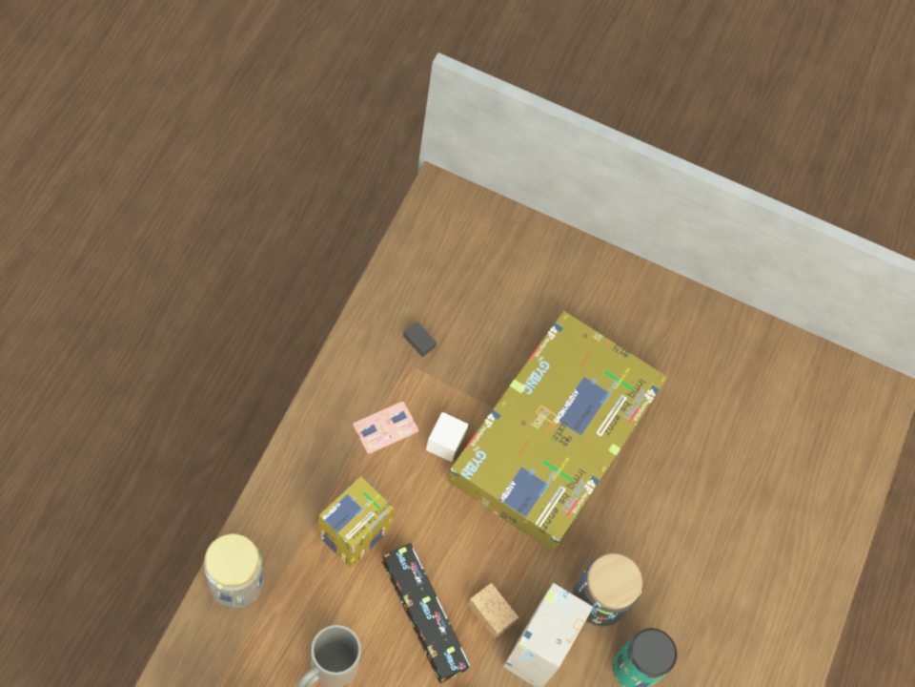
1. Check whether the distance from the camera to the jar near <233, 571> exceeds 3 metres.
nope
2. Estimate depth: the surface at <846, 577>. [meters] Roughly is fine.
2.1
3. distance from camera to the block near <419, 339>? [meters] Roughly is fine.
2.1
